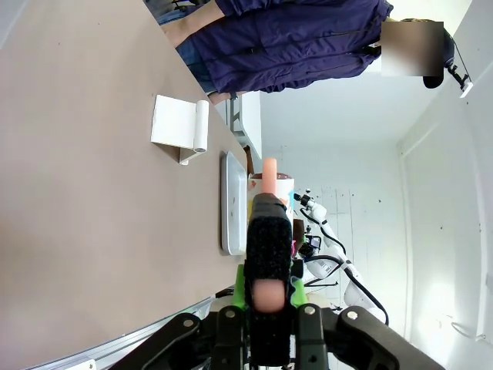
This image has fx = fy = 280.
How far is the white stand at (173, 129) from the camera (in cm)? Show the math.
Physical size ≈ 10.9 cm
Edges: (151, 127), (207, 134)
Size in pixels = √((207 − 151)² + (134 − 127)²) = 56 px
Depth = focal length × physical size ÷ size in pixels = 280 × 10.9 ÷ 56 = 54.5 cm
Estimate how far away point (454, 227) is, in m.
2.480
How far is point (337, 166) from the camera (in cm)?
385.9
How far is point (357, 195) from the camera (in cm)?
372.5
